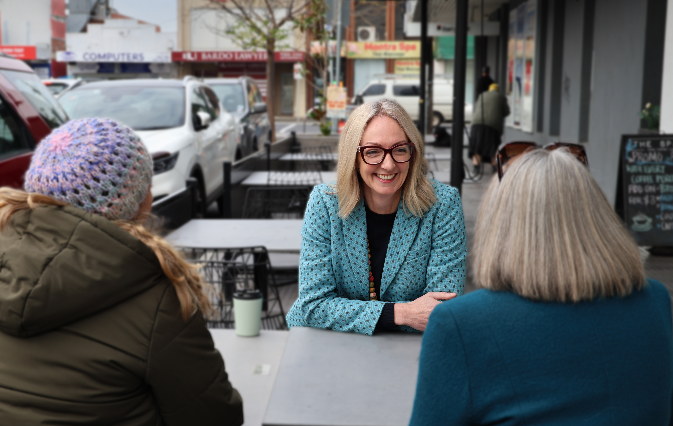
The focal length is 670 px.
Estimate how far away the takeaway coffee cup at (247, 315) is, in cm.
424.2
